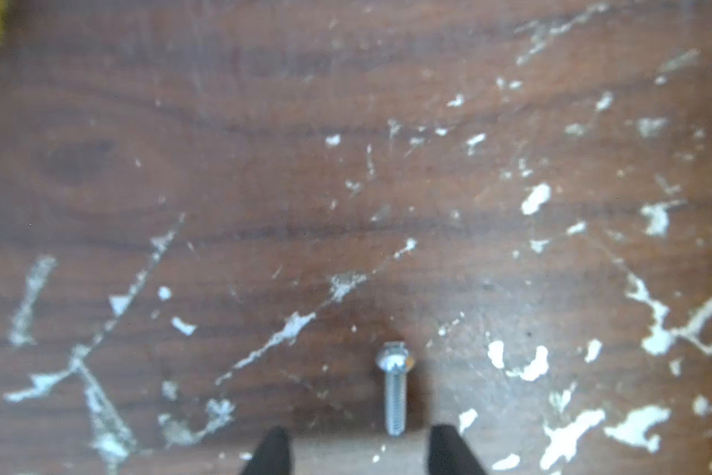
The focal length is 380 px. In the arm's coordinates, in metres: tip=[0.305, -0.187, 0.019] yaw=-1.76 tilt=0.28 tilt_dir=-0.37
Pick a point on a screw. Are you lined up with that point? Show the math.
Screw: at (393, 360)
Where the gripper would land: (353, 422)
Gap right in the image ≈ 0.010 m
Gap up in the image ≈ 0.019 m
Image right, in the arm's axes = (cos(yaw), sin(yaw)) = (cos(-1.76), sin(-1.76)) = (-0.188, -0.982)
Image up, in the arm's axes = (-sin(yaw), cos(yaw)) = (0.982, -0.188)
Move = gap right · image right + gap up · image up = 0.010 · (-0.188, -0.982) + 0.019 · (0.982, -0.188) = (0.017, -0.013) m
Goal = tip + move = (0.305, -0.187) + (0.017, -0.013) = (0.322, -0.200) m
Length of the move = √(0.017² + (-0.013)²) = 0.021 m
Lined up (within 0.02 m)? 0.021 ≥ 0.02, so no
